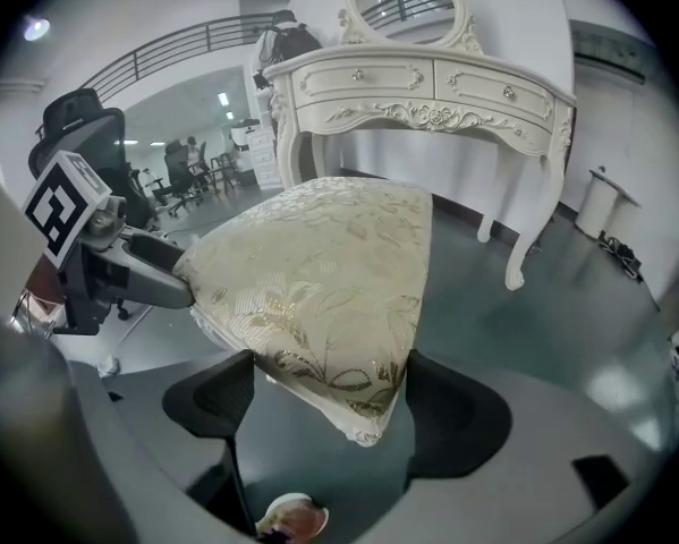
Between the point at x=328, y=360 and the point at x=457, y=136, what's the distance, in mm?
A straight line from the point at x=328, y=360 to the point at x=457, y=136 would be 1455 mm long.
Which is nearer in depth, the point at x=223, y=150 or the point at x=381, y=346?
Of the point at x=223, y=150 and the point at x=381, y=346, the camera is closer to the point at x=381, y=346.
Estimate how far from the lens the point at x=260, y=407 is. Answer in mm.
The picture puts the point at x=260, y=407 at a depth of 367 mm.
Depth reading at the point at x=457, y=136, in mm?
From the viewpoint of this photo, the point at x=457, y=136 is 843 mm away.
Distance of the point at x=186, y=292 from the lens, in mm?
In this image, the depth of the point at x=186, y=292 is roughly 120 mm.
Give me the depth of the point at x=436, y=213. Answer in mm.
The range from the camera to the point at x=436, y=213 is 1158 mm.
